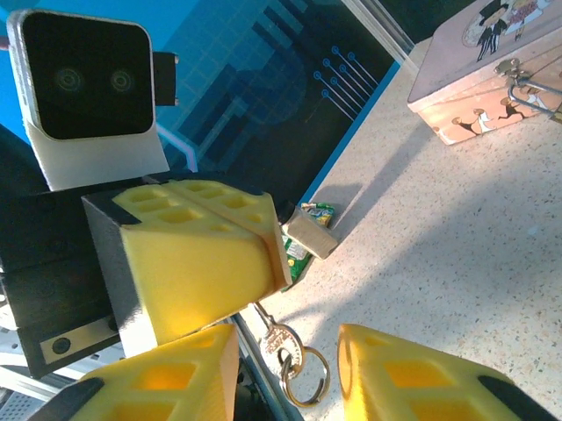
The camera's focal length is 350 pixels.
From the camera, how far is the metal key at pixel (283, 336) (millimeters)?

91 mm

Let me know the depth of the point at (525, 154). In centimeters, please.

35.9 cm

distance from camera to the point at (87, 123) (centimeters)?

12.8 cm

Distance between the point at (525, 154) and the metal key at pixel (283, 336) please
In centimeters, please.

38.3 cm

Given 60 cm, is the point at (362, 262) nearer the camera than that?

yes

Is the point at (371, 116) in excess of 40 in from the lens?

no

